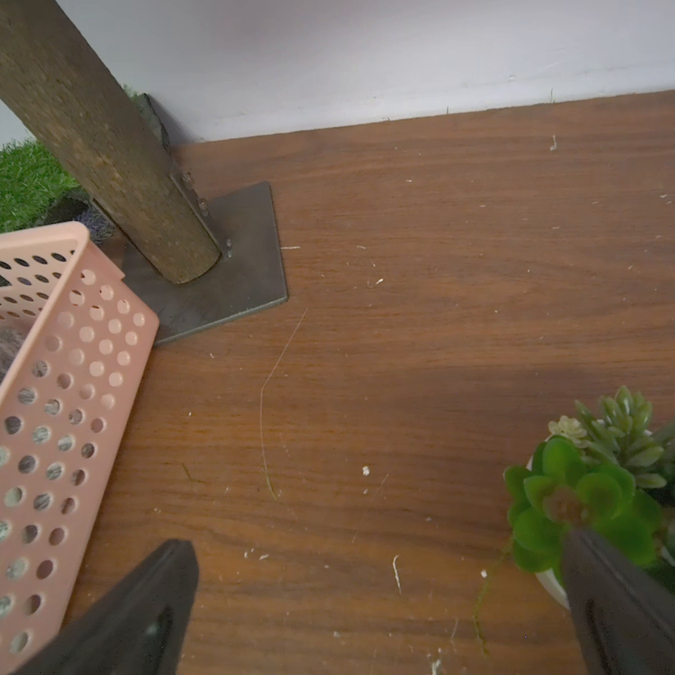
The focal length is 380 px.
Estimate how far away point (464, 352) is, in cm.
25.1
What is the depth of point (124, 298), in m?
0.269
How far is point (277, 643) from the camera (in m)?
0.192
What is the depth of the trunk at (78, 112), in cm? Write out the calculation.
Physical size ≈ 5.6 cm
Opposite edges: (44, 145), (114, 78)
Size in pixels = √((114 − 44)² + (145 − 78)²) = 97 px
Depth = focal length × physical size / size in pixels = 380 × 5.6 / 97 = 21.9 cm
